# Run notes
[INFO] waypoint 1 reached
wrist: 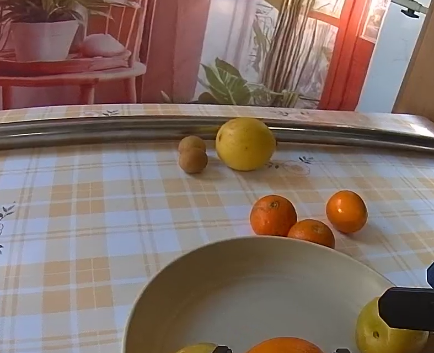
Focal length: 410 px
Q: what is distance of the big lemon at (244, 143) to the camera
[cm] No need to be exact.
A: 40
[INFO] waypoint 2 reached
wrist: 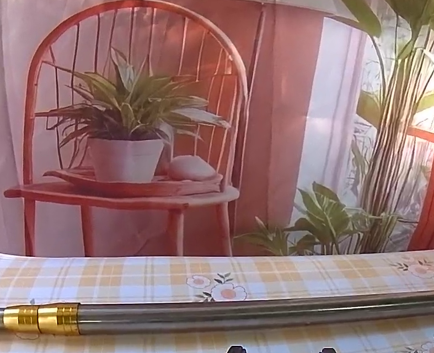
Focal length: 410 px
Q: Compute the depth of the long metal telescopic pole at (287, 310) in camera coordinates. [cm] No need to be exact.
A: 38
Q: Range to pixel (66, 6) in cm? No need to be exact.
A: 65
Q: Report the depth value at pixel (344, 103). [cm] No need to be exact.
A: 74
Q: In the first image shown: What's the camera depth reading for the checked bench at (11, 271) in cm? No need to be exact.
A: 27
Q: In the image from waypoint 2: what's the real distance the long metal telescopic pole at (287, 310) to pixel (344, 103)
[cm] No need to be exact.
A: 48
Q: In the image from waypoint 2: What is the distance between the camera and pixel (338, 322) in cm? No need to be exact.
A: 39
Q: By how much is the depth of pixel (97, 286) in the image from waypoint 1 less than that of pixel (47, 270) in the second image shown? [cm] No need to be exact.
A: 19
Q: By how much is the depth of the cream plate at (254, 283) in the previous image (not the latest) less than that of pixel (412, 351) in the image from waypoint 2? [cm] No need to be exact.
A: 7
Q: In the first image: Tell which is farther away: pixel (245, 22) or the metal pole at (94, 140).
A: pixel (245, 22)
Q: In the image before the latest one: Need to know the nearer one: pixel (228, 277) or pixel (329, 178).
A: pixel (228, 277)
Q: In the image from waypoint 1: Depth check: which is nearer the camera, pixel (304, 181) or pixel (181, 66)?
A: pixel (304, 181)
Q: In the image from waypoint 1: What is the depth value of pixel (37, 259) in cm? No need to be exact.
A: 28
